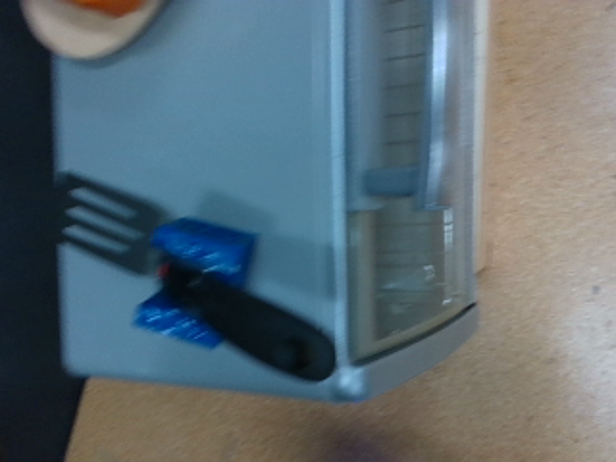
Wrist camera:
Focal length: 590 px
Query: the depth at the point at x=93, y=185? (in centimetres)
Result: 34.3
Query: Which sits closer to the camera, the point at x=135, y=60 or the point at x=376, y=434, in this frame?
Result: point at x=135, y=60
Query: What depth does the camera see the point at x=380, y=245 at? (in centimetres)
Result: 39.8
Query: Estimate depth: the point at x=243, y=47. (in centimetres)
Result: 30.1
